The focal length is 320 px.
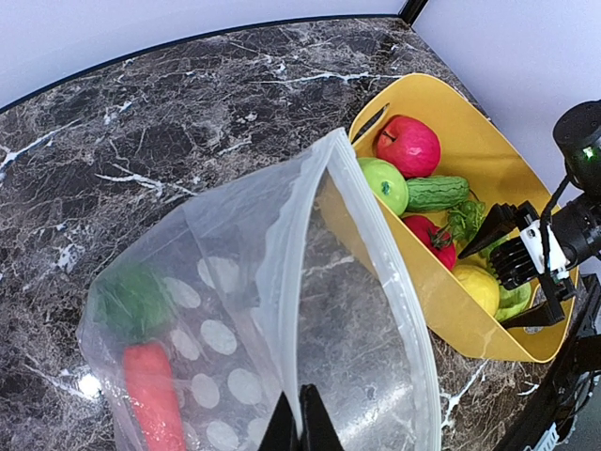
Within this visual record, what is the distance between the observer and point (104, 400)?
0.755 feet

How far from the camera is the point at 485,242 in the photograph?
0.956 feet

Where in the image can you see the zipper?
(300,234)

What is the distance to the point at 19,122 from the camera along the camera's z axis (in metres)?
0.294

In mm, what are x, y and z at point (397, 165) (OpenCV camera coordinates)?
(121, -70, 352)

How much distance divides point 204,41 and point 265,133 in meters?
0.192

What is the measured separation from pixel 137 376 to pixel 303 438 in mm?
228

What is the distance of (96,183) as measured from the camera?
0.299 metres

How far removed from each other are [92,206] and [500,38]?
747mm

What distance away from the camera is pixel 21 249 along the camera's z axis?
0.252 meters

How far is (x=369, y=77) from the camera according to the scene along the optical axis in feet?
1.513

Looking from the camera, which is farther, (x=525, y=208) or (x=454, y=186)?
(x=454, y=186)

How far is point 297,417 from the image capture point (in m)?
0.070

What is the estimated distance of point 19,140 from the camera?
0.287 m

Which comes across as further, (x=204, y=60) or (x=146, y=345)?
(x=204, y=60)

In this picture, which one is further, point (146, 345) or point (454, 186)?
point (454, 186)

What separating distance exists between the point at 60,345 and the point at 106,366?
0.053 m

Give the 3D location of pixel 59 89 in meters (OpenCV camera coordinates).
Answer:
(-0.310, -0.182, 0.324)
